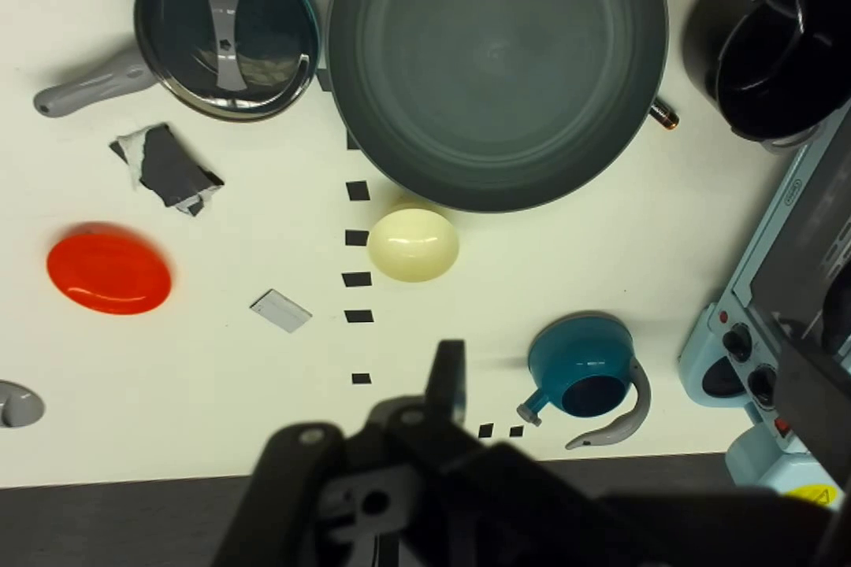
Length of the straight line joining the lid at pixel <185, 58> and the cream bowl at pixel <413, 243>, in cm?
22.3 cm
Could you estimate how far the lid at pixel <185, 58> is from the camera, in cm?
39.8 cm
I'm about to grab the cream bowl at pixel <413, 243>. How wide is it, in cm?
8.0 cm
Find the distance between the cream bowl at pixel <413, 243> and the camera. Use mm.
531 mm
